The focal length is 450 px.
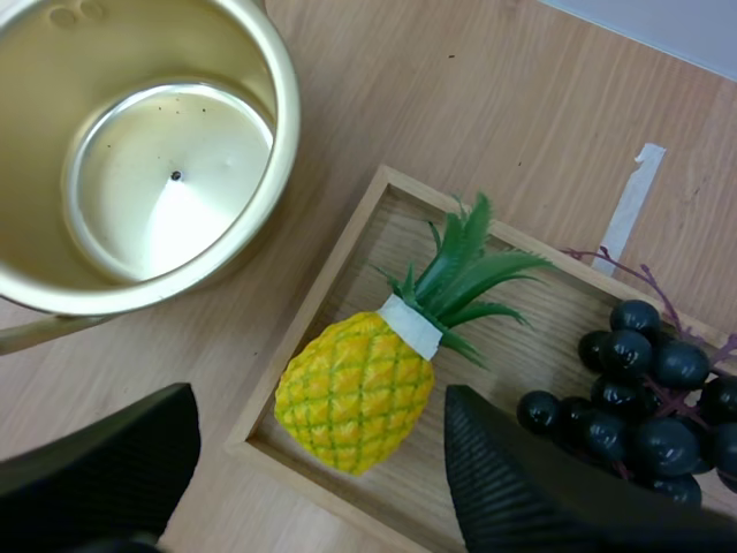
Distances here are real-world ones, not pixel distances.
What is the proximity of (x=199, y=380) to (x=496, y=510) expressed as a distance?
199mm

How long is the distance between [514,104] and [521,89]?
1.1cm

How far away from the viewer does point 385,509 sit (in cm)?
21.7

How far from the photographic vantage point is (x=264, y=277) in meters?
0.249

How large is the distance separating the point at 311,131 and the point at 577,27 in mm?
174

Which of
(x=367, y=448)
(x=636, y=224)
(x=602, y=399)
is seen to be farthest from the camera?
(x=636, y=224)

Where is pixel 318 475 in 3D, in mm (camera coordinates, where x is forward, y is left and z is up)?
(221, 26, -97)

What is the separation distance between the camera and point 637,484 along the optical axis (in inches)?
6.95

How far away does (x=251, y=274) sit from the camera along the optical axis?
250 millimetres

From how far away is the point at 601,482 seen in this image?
0.065 meters

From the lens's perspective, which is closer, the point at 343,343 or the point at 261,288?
the point at 343,343

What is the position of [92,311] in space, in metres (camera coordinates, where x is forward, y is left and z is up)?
(0.176, 0.111, -0.012)

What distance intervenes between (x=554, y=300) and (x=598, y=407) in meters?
0.059

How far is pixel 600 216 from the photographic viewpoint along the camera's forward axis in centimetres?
24.8

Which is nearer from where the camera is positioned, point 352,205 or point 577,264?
point 577,264

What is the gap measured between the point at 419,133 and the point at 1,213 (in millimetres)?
217

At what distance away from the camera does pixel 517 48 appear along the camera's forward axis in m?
0.268

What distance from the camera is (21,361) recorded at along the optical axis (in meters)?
0.244

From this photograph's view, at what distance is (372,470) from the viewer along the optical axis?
0.222 meters

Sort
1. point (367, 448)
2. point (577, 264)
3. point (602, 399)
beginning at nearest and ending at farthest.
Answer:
point (367, 448) → point (602, 399) → point (577, 264)

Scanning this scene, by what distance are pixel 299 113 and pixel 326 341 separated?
0.318 feet

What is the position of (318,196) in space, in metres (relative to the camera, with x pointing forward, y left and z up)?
(0.256, 0.030, 0.049)

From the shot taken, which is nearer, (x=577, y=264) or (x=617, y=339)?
(x=617, y=339)
